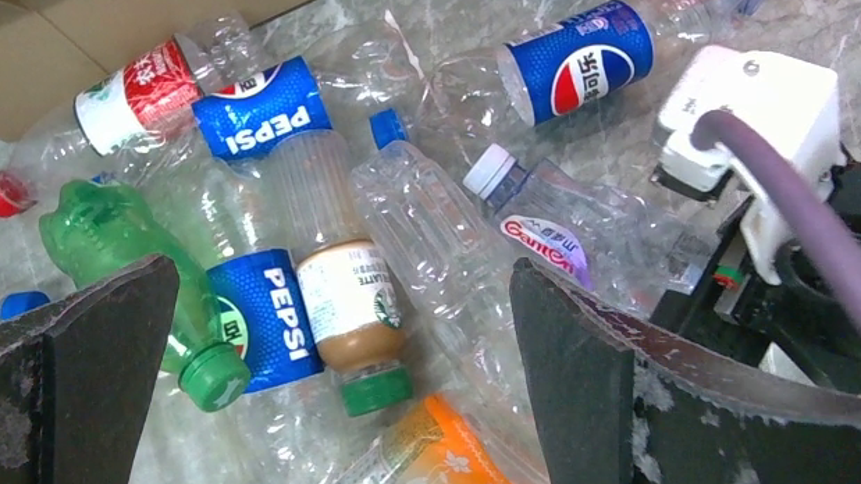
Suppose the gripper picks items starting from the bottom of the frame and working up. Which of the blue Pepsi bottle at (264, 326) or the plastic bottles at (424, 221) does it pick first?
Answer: the blue Pepsi bottle
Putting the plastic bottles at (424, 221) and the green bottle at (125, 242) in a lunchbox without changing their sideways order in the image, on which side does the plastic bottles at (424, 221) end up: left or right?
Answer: right
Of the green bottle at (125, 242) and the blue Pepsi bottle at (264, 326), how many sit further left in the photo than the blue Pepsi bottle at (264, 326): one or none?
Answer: one
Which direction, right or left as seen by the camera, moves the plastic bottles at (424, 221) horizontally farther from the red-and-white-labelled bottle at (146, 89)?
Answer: right
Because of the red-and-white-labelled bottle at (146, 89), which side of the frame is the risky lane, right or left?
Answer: left
